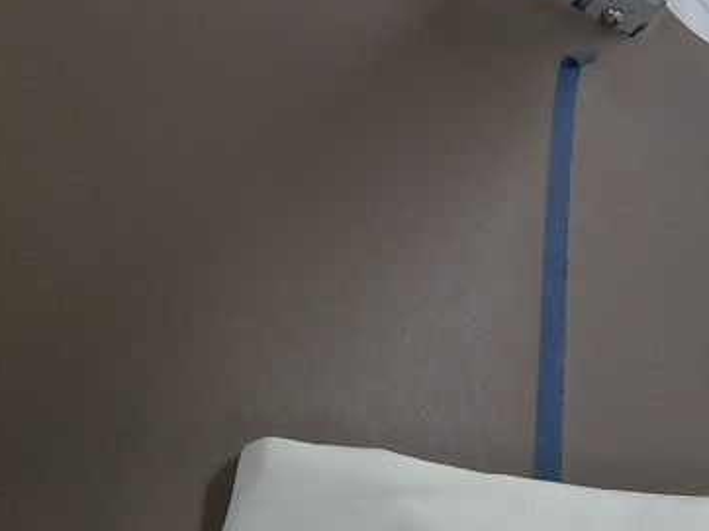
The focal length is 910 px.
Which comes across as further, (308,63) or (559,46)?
(559,46)

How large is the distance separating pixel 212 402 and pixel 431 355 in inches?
2.82

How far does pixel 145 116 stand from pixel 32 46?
40mm

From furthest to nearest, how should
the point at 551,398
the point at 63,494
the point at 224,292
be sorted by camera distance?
the point at 551,398, the point at 224,292, the point at 63,494

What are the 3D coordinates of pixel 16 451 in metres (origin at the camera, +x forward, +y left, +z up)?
(0.231, 0.081, -0.045)

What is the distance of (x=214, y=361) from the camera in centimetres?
26.0

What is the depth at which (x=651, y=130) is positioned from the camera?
0.383 m

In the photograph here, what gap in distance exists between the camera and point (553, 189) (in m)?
0.343

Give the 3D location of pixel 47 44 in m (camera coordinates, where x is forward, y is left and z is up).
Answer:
(0.287, 0.095, 0.069)

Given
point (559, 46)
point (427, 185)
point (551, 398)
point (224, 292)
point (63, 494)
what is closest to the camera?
point (63, 494)

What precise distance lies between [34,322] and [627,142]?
0.244m

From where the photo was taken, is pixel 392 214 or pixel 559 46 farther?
pixel 559 46

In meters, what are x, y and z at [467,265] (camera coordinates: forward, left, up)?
(0.310, -0.038, 0.000)

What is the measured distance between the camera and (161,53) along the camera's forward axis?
0.990ft

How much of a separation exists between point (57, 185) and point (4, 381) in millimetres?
60

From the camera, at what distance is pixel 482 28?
1.214ft

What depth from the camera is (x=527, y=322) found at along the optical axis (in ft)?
1.014

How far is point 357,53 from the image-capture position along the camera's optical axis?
33.6 centimetres

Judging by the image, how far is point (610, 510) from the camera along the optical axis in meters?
0.273

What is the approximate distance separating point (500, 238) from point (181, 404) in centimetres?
13.0

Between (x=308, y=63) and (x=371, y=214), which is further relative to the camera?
(x=308, y=63)

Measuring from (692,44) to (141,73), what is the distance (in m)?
0.268

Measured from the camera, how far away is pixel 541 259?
32.5 centimetres
